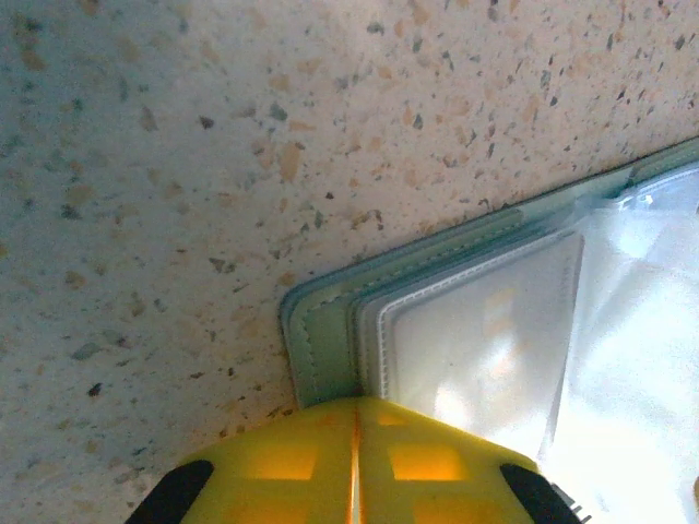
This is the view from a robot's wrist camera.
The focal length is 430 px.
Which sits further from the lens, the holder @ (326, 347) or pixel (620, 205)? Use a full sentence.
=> As for pixel (620, 205) and the holder @ (326, 347), the farther away is pixel (620, 205).
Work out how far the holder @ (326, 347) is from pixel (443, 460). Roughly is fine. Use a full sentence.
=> The estimated distance from pixel (443, 460) to the holder @ (326, 347) is 3 cm.
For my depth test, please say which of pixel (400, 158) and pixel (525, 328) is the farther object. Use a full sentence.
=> Comparing pixel (525, 328) and pixel (400, 158), the more distant object is pixel (525, 328).
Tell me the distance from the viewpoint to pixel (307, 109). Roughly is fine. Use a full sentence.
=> Pixel (307, 109) sits 6 cm from the camera.
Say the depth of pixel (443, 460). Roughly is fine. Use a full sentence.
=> Relative to the camera, pixel (443, 460) sits at a depth of 7 cm.
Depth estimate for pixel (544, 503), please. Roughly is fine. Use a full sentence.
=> Seen from the camera, pixel (544, 503) lies at a depth of 5 cm.
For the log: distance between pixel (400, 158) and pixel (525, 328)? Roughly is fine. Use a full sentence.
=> The Euclidean distance from pixel (400, 158) to pixel (525, 328) measures 6 cm.
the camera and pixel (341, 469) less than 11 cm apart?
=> yes
